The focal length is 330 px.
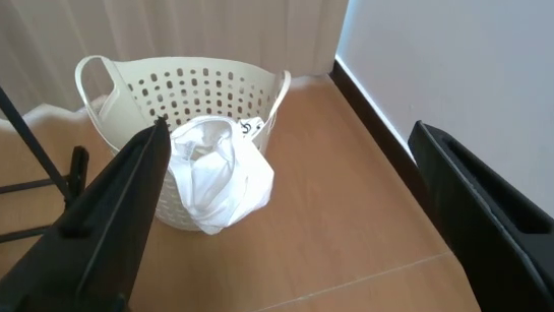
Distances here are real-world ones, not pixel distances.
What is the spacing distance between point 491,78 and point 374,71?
1.396 feet

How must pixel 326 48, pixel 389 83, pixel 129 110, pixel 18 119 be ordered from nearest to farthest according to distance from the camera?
1. pixel 18 119
2. pixel 129 110
3. pixel 389 83
4. pixel 326 48

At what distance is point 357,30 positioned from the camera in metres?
1.14

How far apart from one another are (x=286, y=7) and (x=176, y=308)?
37.69 inches

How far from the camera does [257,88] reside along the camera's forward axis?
85.2cm

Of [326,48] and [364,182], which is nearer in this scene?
[364,182]

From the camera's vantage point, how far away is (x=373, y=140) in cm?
115.0

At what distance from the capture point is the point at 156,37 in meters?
1.06

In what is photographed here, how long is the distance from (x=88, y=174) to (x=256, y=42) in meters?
0.71

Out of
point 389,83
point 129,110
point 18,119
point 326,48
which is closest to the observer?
point 18,119

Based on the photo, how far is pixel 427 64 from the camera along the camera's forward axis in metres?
0.86

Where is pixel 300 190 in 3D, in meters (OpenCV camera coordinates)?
(0.070, 0.103, 0.991)

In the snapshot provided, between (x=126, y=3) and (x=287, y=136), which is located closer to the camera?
(x=126, y=3)

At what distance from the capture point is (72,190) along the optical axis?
90.0cm

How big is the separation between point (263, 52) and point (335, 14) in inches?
11.42

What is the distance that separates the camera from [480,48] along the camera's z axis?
0.71m

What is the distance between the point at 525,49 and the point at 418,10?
1.009 feet

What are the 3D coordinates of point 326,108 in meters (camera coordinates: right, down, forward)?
(0.190, -0.182, 1.255)

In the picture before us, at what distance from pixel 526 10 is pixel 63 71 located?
1213 mm

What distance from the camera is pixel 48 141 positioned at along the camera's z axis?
1.04 metres

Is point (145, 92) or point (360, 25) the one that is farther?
point (360, 25)

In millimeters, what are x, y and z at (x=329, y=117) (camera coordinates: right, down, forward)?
(195, -143, 1219)

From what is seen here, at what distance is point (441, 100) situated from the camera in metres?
0.84
